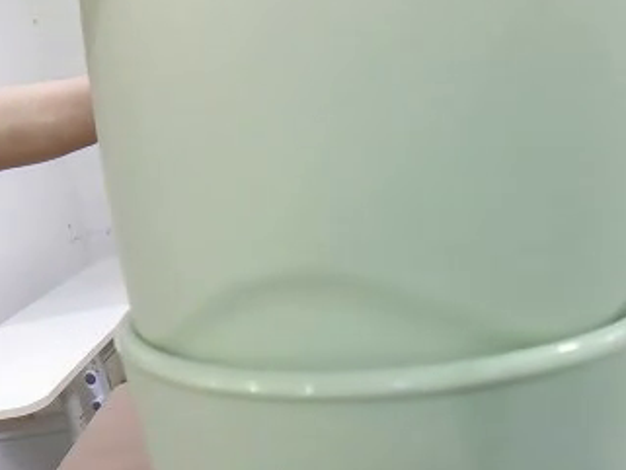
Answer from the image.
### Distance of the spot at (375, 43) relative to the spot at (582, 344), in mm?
40 millimetres.

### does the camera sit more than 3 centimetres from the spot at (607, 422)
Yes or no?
Yes.

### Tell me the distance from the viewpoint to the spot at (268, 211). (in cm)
7.2 centimetres.

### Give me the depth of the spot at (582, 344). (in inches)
2.9 inches.

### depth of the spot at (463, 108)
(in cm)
6.7 centimetres.

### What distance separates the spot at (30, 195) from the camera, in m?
2.992 metres.

